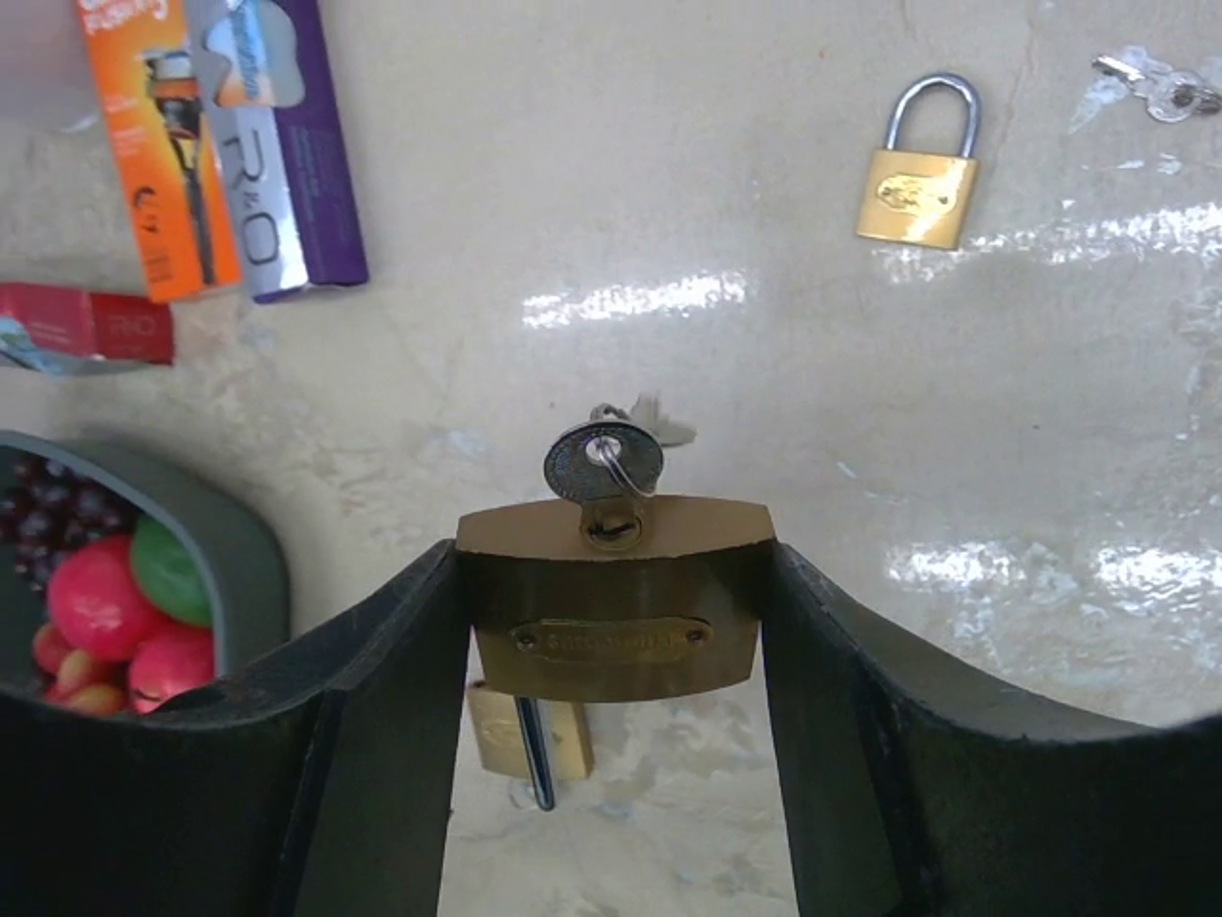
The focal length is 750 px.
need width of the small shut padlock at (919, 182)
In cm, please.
I'd estimate 3.4 cm.

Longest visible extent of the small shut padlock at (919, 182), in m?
Somewhere around 0.059 m.

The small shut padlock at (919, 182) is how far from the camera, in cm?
Somewhere near 26.5 cm.

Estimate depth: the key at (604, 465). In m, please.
It's roughly 0.127 m from the lens.

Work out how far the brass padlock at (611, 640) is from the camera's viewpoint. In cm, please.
14.1 cm, roughly.

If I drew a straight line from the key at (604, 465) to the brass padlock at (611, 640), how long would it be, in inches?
~1.4 in

